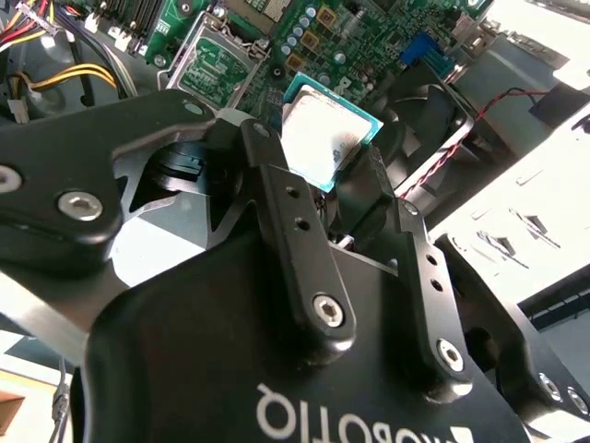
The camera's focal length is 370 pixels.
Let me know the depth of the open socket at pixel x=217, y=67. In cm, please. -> 27.0 centimeters.
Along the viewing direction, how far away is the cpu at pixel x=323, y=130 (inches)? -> 5.6 inches.
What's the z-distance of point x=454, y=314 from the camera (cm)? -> 8.9 centimeters.
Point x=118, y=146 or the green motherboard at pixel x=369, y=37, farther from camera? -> The green motherboard at pixel x=369, y=37.
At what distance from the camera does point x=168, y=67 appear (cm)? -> 27.1 centimeters.
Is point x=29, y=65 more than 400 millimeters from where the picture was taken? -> Nope.
